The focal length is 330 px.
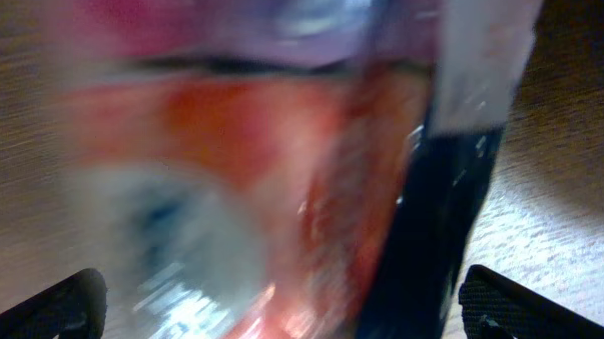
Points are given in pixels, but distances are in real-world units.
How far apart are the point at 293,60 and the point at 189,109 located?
3.5 cm

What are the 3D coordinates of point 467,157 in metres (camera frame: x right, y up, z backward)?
(0.057, 0.004, -0.112)

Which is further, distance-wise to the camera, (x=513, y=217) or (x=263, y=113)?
(x=513, y=217)

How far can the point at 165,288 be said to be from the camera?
0.414 ft

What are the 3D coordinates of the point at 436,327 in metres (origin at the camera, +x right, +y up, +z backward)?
(0.061, -0.072, -0.147)

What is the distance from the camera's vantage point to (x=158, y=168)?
0.345 ft

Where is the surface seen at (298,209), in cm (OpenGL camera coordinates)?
(-0.1, -1.4, -11.6)

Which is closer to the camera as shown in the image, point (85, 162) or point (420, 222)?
point (85, 162)

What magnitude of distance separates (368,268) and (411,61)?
0.079 meters

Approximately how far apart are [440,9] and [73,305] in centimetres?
11.8

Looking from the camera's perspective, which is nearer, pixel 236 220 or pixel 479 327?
pixel 479 327

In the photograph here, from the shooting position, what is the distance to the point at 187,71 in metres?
0.093

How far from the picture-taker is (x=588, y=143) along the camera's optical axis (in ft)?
0.373

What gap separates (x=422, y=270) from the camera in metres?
0.132

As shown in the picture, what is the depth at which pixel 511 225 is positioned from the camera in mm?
126

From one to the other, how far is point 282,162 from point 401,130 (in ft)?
0.131

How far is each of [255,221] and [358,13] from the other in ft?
0.244

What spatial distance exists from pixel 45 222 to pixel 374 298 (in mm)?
127

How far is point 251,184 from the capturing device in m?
0.110

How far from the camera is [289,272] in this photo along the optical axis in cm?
12.7

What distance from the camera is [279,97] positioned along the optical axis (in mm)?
99
